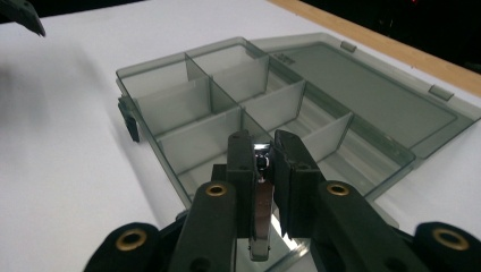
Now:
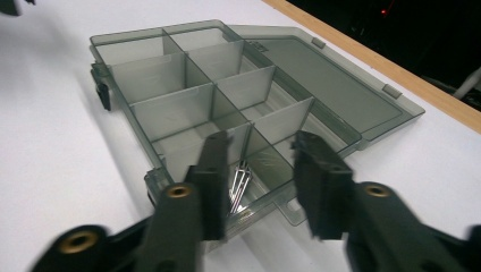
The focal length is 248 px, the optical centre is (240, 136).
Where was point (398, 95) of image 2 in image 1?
[450, 97]
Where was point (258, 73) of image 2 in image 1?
[287, 90]
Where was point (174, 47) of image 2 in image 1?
[197, 71]
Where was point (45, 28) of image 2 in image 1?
[77, 64]
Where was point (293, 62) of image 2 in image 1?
[323, 71]
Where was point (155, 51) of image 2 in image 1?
[180, 77]
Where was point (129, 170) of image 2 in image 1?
[160, 205]
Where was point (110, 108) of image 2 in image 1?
[139, 139]
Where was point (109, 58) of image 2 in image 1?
[135, 90]
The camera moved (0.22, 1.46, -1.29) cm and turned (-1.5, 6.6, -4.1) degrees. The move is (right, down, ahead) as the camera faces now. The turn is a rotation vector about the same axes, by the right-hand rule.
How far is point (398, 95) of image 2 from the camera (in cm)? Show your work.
In image 1: (450, 97)
Lens distortion: small
Corrected for the turn = (450, 97) rotated by (1.5, -6.6, 4.1) degrees = (408, 107)
Parallax in y = 107 - 95 = 12 px
Pixels from centre = 107 - 136 = -29 px
Depth = (focal length · move down - pixels from centre · move ahead) / parallax = (248 · 1.46 - (-29) · (-1.29)) / 12 = (362.08 - 37.41) / 12 = 324.67 / 12 = 27.1 cm
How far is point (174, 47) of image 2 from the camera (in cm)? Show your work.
In image 1: (197, 71)
Lens distortion: small
Corrected for the turn = (197, 71) rotated by (1.5, -6.6, 4.1) degrees = (172, 58)
Parallax in y = 58 - 47 = 11 px
Pixels from centre = 58 - 136 = -78 px
Depth = (focal length · move down - pixels from centre · move ahead) / parallax = (248 · 1.46 - (-78) · (-1.29)) / 11 = (362.08 - 100.62) / 11 = 261.46 / 11 = 23.8 cm
